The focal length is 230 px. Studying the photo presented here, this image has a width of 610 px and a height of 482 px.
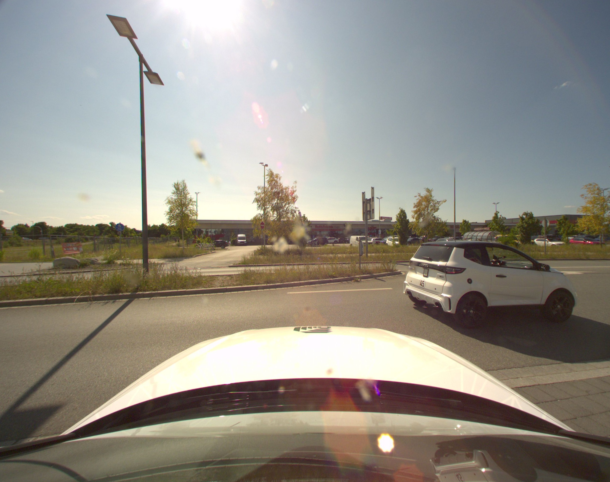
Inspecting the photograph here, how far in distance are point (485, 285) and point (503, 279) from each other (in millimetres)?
384

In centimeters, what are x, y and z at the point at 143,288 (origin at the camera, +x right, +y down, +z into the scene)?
(-454, 131, 624)

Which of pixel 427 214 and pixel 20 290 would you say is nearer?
pixel 20 290

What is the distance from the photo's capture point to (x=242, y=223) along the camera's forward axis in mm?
60512

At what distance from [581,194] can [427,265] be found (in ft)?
111

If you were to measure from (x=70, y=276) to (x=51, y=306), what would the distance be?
149 centimetres

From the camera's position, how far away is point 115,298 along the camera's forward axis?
18.8 feet

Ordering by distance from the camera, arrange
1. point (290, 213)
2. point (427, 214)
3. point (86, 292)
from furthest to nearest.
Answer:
1. point (427, 214)
2. point (290, 213)
3. point (86, 292)

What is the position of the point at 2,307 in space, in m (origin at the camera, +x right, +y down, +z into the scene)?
(-6.90, 1.51, 5.13)

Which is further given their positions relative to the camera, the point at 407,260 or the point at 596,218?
the point at 596,218

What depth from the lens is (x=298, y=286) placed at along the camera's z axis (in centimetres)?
691

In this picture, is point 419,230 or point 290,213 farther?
point 419,230

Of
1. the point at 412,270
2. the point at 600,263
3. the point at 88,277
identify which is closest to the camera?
the point at 412,270

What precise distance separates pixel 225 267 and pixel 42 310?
7.39 metres

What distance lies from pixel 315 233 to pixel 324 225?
8602 mm

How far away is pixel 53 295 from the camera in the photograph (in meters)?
5.75

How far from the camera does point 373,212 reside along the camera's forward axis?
1474 centimetres

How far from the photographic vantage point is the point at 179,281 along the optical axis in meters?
6.91

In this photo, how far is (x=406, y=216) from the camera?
2825cm

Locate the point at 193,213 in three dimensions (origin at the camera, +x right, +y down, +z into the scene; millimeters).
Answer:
(-10688, -2385, 21145)

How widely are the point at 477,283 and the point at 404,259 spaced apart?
1214 millimetres

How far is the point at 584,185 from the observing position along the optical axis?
24040 millimetres

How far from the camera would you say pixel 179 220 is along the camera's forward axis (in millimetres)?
20645
